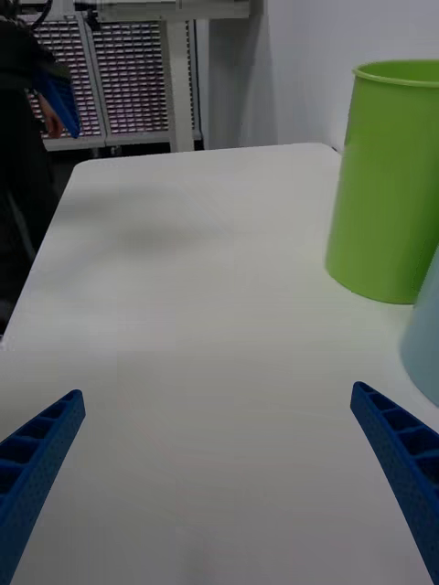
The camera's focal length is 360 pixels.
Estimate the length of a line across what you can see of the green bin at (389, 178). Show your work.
Real size ≈ 26.7 cm
Edge pixels: (374, 300), (411, 60)
Size in pixels = sqrt((411 - 374)^2 + (300 - 60)^2) = 243 px
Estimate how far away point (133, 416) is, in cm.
30.8
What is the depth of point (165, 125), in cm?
344.8
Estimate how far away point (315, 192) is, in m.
0.670
